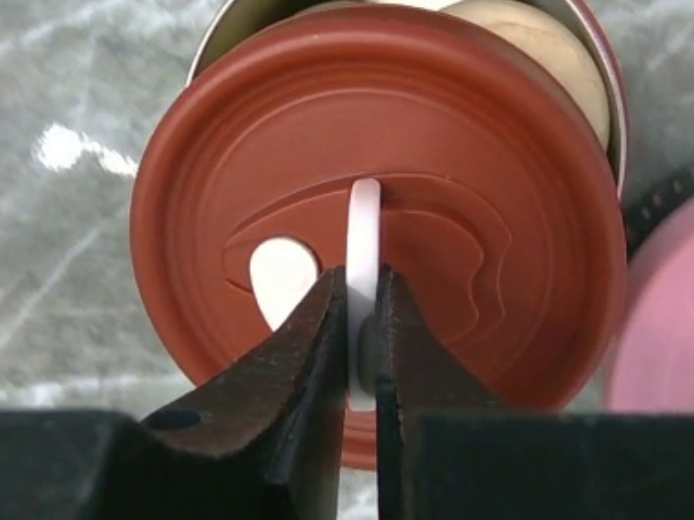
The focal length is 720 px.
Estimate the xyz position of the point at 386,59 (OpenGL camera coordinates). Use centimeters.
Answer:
(0.8, 4.0, -14.2)

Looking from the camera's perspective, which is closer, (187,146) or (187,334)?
(187,146)

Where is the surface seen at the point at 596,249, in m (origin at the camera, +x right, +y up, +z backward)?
(0.052, 0.002, -0.146)

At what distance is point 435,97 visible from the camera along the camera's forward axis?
5.66 inches

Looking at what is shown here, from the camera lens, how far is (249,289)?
172 mm

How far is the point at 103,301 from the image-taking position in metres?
0.284

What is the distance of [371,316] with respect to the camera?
124 mm

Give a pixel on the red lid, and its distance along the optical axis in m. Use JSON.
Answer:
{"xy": [494, 156], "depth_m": 0.146}

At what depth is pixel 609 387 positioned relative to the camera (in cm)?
18.5

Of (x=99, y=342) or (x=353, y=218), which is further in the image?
(x=99, y=342)

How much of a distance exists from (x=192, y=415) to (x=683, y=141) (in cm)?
21.1

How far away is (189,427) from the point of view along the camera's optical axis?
0.073 metres

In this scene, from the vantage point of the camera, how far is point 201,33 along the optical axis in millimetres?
252

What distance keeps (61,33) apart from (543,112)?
195 millimetres

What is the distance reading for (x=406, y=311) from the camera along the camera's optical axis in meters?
0.119

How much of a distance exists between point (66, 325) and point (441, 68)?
0.207m

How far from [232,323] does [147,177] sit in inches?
1.60

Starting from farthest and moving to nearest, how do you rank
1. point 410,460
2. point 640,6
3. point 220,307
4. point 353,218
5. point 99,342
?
point 99,342 → point 640,6 → point 220,307 → point 353,218 → point 410,460
